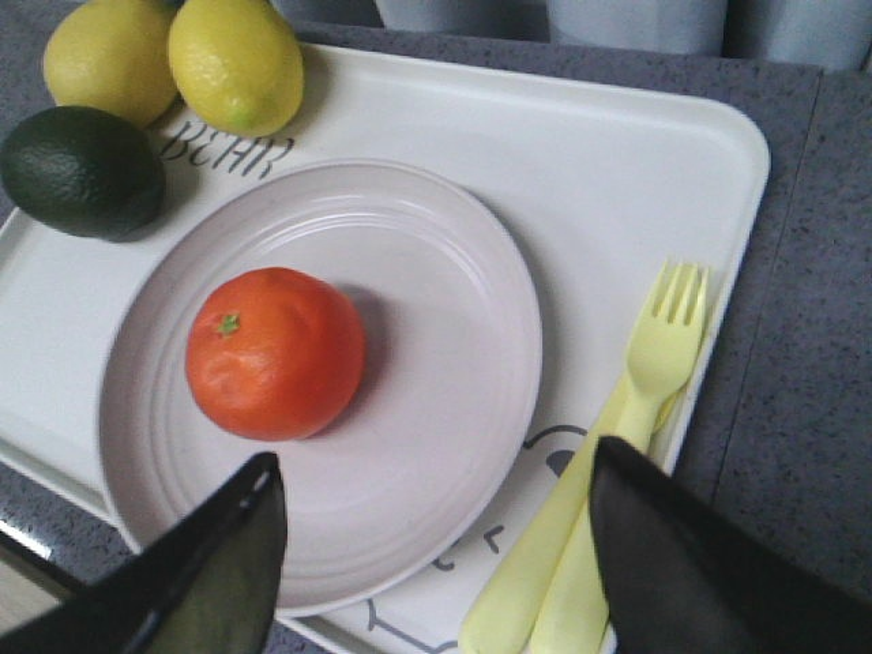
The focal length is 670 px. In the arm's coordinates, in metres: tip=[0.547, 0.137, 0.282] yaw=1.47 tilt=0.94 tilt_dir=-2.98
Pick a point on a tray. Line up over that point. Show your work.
Tray: pixel (609, 180)
Where the gripper would land: (573, 590)
Gap right in the image: about 0.038 m
Gap up in the image: about 0.162 m
Image right, in the arm's axes = (cos(yaw), sin(yaw)) = (cos(1.47), sin(1.47)) = (0.101, 0.995)
Image up, in the arm's axes = (-sin(yaw), cos(yaw)) = (-0.995, 0.101)
Move = gap right * image right + gap up * image up = 0.038 * (0.101, 0.995) + 0.162 * (-0.995, 0.101) = (-0.157, 0.054) m
Target = tip + move = (0.547, 0.137) + (-0.157, 0.054) = (0.390, 0.191) m
Distance to move = sqrt((-0.157)^2 + 0.054^2) = 0.166 m
Lined up already (within 0.02 m)? 0.166 >= 0.02, so no
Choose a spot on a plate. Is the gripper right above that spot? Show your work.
Plate: pixel (395, 480)
Where the gripper would land: (573, 590)
Gap right in the image: about -0.063 m
Gap up in the image: about 0.045 m
Image right, in the arm's axes = (cos(yaw), sin(yaw)) = (cos(1.47), sin(1.47)) = (0.101, 0.995)
Image up, in the arm's axes = (-sin(yaw), cos(yaw)) = (-0.995, 0.101)
Move = gap right * image right + gap up * image up = -0.063 * (0.101, 0.995) + 0.045 * (-0.995, 0.101) = (-0.051, -0.058) m
Target = tip + move = (0.547, 0.137) + (-0.051, -0.058) = (0.496, 0.079) m
Distance to move = sqrt((-0.051)^2 + (-0.058)^2) = 0.077 m
Lined up (within 0.02 m)? 0.077 >= 0.02, so no
